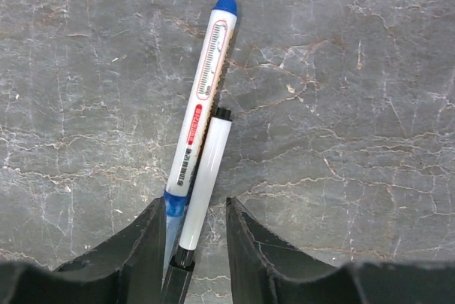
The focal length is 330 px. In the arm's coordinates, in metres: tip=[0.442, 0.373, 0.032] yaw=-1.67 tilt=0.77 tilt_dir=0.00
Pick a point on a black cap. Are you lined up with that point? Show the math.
Black cap: pixel (178, 283)
Where the gripper would land if lowered vertically: (198, 199)
Error right in the image ≈ -0.012 m
Error up in the image ≈ -0.044 m
Image right, in the arm's axes = (cos(yaw), sin(yaw)) = (cos(-1.67), sin(-1.67)) = (-0.099, -0.995)
Image up, in the arm's axes = (-sin(yaw), cos(yaw)) = (0.995, -0.099)
Move = error right × image right + error up × image up = -0.012 × (-0.099, -0.995) + (-0.044) × (0.995, -0.099) = (-0.043, 0.016) m
New position = tip + move = (0.442, 0.373) + (-0.043, 0.016) = (0.399, 0.389) m
Length of the move = √((-0.043)² + 0.016²) = 0.046 m
Lined up (within 0.02 m)? 0.046 ≥ 0.02, so no
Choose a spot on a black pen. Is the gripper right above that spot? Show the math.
Black pen: pixel (207, 167)
Where the gripper would land if lowered vertically: (198, 199)
Error right in the image ≈ 0.004 m
Error up in the image ≈ 0.017 m
Image right, in the arm's axes = (cos(yaw), sin(yaw)) = (cos(-1.67), sin(-1.67)) = (-0.099, -0.995)
Image up, in the arm's axes = (-sin(yaw), cos(yaw)) = (0.995, -0.099)
Move = error right × image right + error up × image up = 0.004 × (-0.099, -0.995) + 0.017 × (0.995, -0.099) = (0.017, -0.006) m
New position = tip + move = (0.442, 0.373) + (0.017, -0.006) = (0.459, 0.367) m
Length of the move = √(0.017² + (-0.006)²) = 0.018 m
Lined up (within 0.02 m)? 0.018 < 0.02, so yes
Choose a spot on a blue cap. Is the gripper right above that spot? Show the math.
Blue cap: pixel (173, 212)
Where the gripper would land if lowered vertically: (198, 199)
Error right in the image ≈ -0.013 m
Error up in the image ≈ -0.006 m
Image right, in the arm's axes = (cos(yaw), sin(yaw)) = (cos(-1.67), sin(-1.67)) = (-0.099, -0.995)
Image up, in the arm's axes = (-sin(yaw), cos(yaw)) = (0.995, -0.099)
Move = error right × image right + error up × image up = -0.013 × (-0.099, -0.995) + (-0.006) × (0.995, -0.099) = (-0.005, 0.014) m
New position = tip + move = (0.442, 0.373) + (-0.005, 0.014) = (0.437, 0.387) m
Length of the move = √((-0.005)² + 0.014²) = 0.015 m
Lined up (within 0.02 m)? 0.015 < 0.02, so yes
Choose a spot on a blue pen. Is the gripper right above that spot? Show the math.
Blue pen: pixel (201, 84)
Where the gripper would land if lowered vertically: (198, 199)
Error right in the image ≈ 0.002 m
Error up in the image ≈ 0.054 m
Image right, in the arm's axes = (cos(yaw), sin(yaw)) = (cos(-1.67), sin(-1.67)) = (-0.099, -0.995)
Image up, in the arm's axes = (-sin(yaw), cos(yaw)) = (0.995, -0.099)
Move = error right × image right + error up × image up = 0.002 × (-0.099, -0.995) + 0.054 × (0.995, -0.099) = (0.054, -0.007) m
New position = tip + move = (0.442, 0.373) + (0.054, -0.007) = (0.496, 0.366) m
Length of the move = √(0.054² + (-0.007)²) = 0.054 m
Lined up (within 0.02 m)? 0.054 ≥ 0.02, so no
